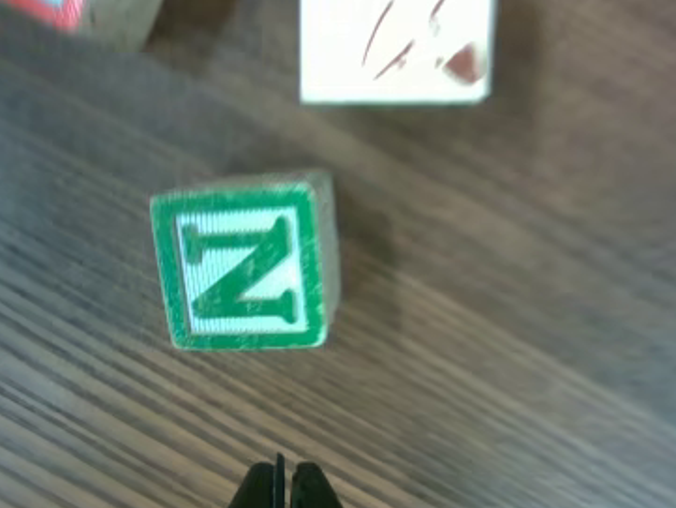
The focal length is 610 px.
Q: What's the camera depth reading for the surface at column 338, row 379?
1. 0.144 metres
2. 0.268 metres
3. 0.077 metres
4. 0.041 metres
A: 1
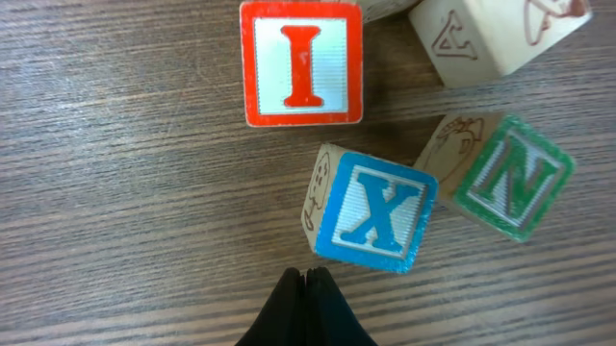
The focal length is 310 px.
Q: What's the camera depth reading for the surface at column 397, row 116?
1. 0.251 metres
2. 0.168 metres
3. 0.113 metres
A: 3
